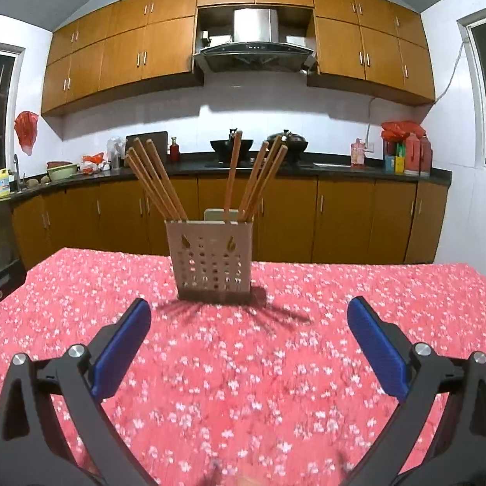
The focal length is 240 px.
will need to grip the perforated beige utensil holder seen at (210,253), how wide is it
About 12.7 centimetres

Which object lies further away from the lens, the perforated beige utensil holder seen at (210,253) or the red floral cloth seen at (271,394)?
The perforated beige utensil holder

